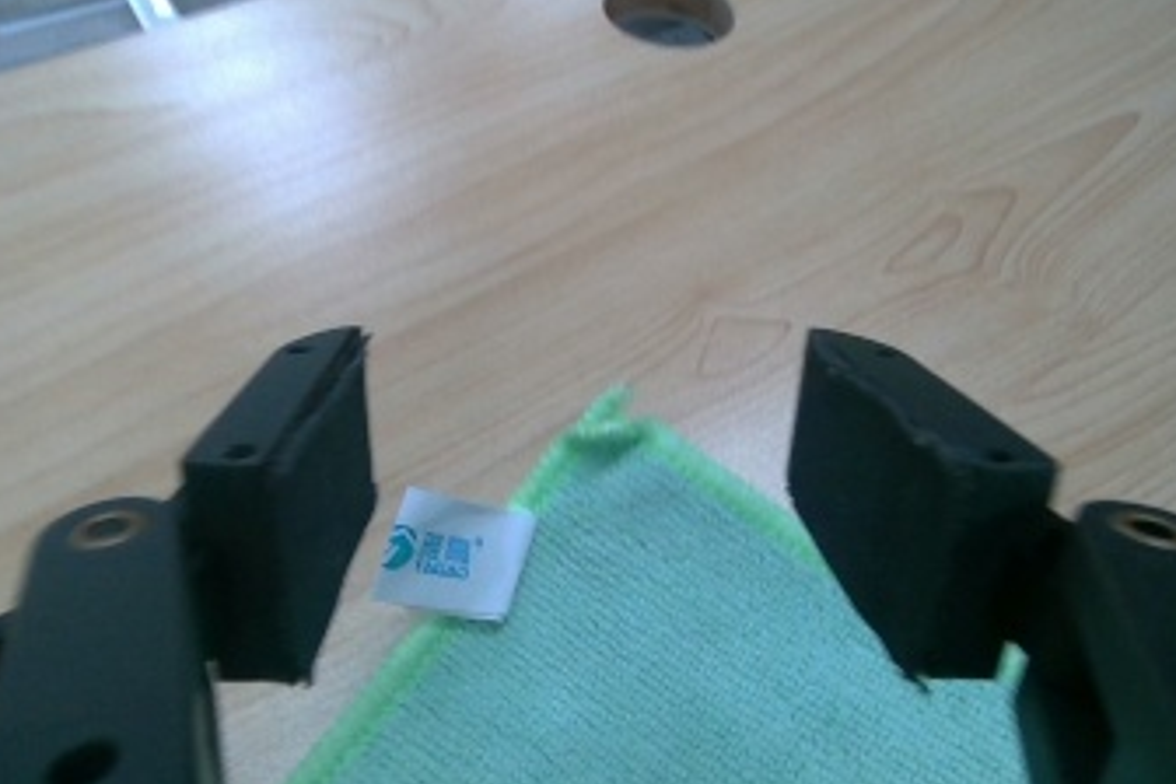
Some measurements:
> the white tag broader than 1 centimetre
yes
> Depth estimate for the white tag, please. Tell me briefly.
Approximately 16.2 centimetres.
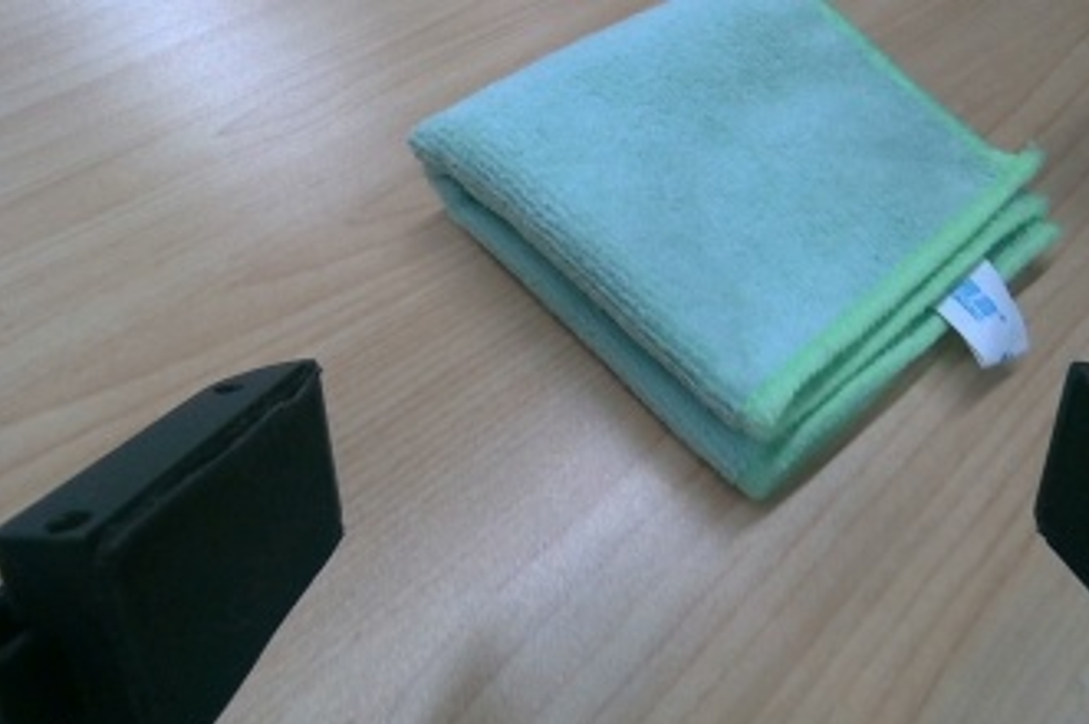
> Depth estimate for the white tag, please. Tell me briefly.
Approximately 17.0 centimetres.
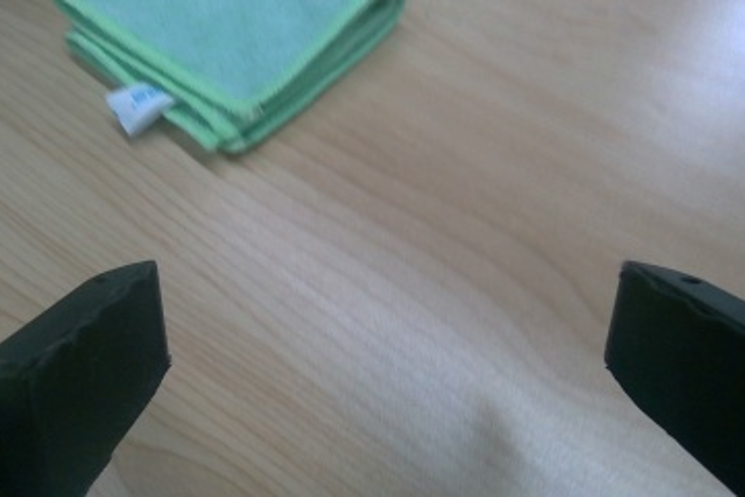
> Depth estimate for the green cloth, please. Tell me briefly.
Approximately 19.2 centimetres.
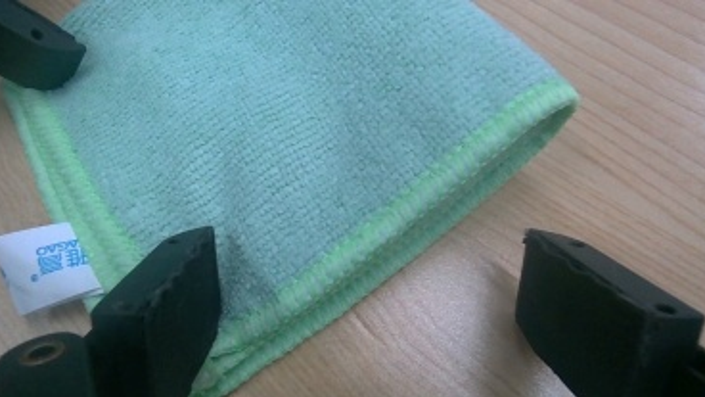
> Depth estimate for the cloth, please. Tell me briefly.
Approximately 10.5 centimetres.
